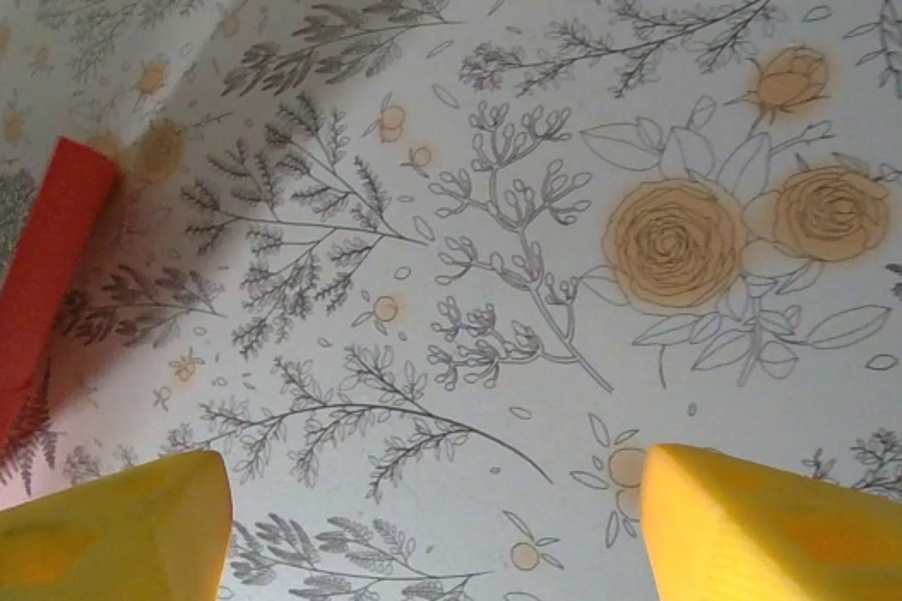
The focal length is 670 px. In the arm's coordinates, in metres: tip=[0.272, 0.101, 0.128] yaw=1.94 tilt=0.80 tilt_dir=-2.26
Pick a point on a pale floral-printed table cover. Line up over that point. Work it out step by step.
Pale floral-printed table cover: pixel (538, 137)
Spot straight below the gripper: (613, 430)
Gap right in the picture ~ -0.017 m
Gap up in the picture ~ 0.092 m
Picture right, in the arm's axes = (cos(yaw), sin(yaw)) = (cos(1.94), sin(1.94)) = (-0.361, 0.933)
Picture up, in the arm's axes = (-sin(yaw), cos(yaw)) = (-0.933, -0.361)
Move = gap right * picture right + gap up * picture up = -0.017 * (-0.361, 0.933) + 0.092 * (-0.933, -0.361) = (-0.080, -0.049) m
New position = tip + move = (0.272, 0.101) + (-0.080, -0.049) = (0.192, 0.052) m
Distance to move = sqrt((-0.080)**2 + (-0.049)**2) = 0.094 m
Lined up to begin with (within 0.02 m)? 0.094 >= 0.02, so no
